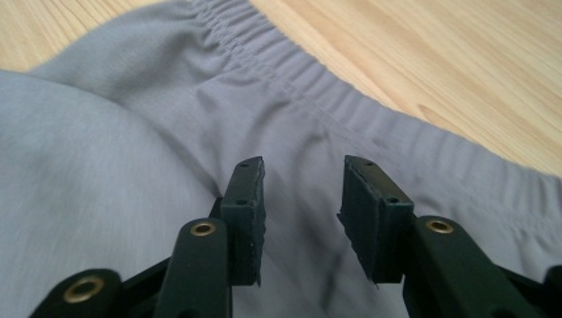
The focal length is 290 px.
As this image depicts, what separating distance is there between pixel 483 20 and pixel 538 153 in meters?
0.098

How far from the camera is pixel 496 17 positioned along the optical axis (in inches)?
7.55

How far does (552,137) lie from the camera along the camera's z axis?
156mm

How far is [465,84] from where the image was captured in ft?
0.547

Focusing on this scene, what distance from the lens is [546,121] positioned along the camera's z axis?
160mm

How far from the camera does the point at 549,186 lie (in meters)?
0.132

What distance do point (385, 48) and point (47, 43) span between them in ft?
0.641

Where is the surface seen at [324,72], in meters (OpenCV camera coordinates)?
(0.025, -0.050, 0.163)

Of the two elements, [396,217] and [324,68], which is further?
[324,68]

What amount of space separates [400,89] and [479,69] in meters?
0.055

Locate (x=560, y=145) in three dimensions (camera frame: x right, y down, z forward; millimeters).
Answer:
(151, -8, 154)

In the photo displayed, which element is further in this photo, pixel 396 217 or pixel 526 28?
pixel 526 28

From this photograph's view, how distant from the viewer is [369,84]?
16.2 cm

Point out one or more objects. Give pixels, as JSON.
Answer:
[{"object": "gathered waistband", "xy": [312, 73]}]

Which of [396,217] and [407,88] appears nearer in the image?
[396,217]

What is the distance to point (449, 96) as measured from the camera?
16.2 centimetres

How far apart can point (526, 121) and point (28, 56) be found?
27.7cm

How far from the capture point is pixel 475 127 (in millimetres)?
155
